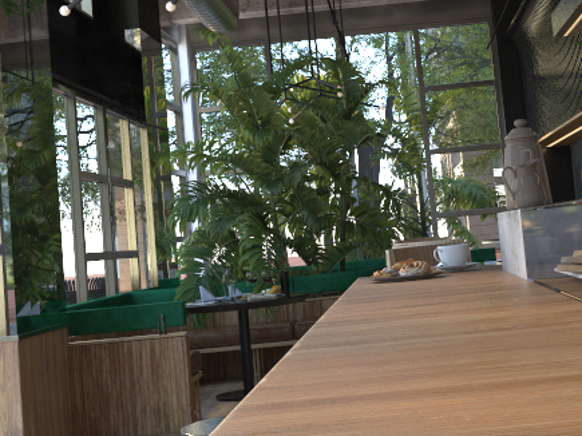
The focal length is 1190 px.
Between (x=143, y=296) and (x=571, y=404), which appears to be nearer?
(x=571, y=404)

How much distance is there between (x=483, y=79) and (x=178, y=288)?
19.5ft

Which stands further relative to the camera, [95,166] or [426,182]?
[426,182]

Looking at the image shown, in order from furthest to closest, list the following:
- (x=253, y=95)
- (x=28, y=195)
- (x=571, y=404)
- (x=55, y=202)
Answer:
(x=253, y=95) > (x=55, y=202) > (x=28, y=195) > (x=571, y=404)

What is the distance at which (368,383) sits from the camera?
106 cm

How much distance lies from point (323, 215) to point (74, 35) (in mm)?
2793

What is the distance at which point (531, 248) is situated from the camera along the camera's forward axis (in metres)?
2.34

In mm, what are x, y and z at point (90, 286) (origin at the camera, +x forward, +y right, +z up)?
(10439, -1711, -578)

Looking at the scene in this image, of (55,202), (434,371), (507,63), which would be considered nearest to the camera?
(434,371)

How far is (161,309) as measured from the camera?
808cm

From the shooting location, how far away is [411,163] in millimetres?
15109

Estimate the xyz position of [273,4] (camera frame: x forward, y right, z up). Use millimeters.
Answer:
(14412, -217, 2611)

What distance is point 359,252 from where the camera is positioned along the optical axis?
15102mm

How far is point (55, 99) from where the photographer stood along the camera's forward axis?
9790 mm

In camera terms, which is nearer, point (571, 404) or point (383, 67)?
point (571, 404)

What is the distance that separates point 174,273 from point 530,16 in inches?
189

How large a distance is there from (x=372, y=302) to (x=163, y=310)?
19.5 feet

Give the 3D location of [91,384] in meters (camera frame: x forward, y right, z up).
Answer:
(8.09, -1.30, -1.09)

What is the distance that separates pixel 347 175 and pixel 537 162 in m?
8.95

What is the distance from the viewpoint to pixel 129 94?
11.1 metres

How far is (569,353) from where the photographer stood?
3.70ft

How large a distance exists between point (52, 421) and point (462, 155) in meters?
8.49

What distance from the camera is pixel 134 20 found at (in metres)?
11.1
